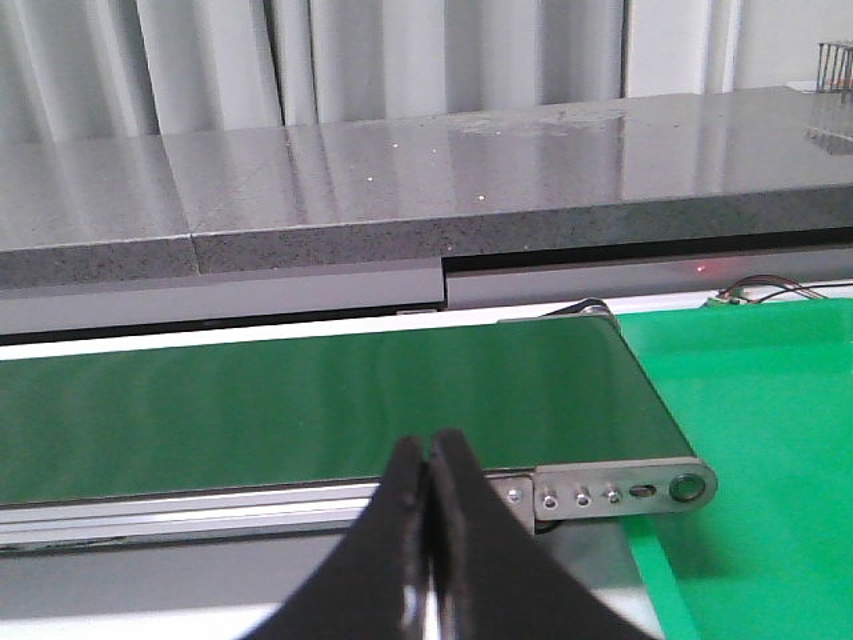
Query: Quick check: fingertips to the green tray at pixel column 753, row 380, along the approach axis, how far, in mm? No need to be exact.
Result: about 323 mm
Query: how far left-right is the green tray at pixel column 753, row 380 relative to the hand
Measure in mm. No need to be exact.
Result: right 228 mm
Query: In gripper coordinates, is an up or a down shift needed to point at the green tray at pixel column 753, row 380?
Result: down
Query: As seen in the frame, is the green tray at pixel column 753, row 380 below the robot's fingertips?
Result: no
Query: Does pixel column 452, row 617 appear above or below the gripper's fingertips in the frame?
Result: below
